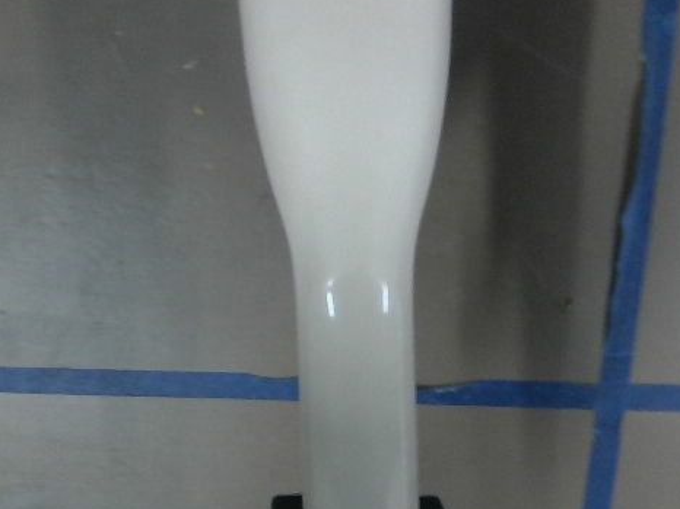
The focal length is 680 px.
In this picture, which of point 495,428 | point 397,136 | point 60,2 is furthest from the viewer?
point 495,428

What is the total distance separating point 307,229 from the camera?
0.13 meters

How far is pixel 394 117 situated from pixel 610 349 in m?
0.13

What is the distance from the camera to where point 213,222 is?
0.708ft

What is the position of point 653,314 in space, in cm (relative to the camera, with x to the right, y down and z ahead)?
(10.0, 1.9, 22.1)

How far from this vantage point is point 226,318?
0.735 ft

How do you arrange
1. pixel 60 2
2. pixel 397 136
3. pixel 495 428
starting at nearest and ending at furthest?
pixel 397 136 → pixel 60 2 → pixel 495 428

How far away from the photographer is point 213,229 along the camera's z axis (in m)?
0.22

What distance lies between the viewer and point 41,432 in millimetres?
236

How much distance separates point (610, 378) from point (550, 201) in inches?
2.53

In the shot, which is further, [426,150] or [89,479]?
[89,479]

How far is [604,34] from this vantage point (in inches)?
7.75

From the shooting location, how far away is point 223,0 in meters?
0.20

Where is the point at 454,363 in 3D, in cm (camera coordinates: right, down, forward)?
(3.8, 3.7, 22.7)

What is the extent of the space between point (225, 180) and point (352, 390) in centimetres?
10.1

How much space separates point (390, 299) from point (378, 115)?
0.116ft

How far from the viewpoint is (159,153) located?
0.691 feet

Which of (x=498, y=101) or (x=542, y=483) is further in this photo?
(x=542, y=483)

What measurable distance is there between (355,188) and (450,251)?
0.301 feet

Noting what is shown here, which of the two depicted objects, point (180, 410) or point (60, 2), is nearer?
point (60, 2)

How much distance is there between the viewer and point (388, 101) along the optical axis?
129 millimetres

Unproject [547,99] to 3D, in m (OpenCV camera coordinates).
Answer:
(0.060, -0.045, 0.202)

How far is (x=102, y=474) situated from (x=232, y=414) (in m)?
0.06
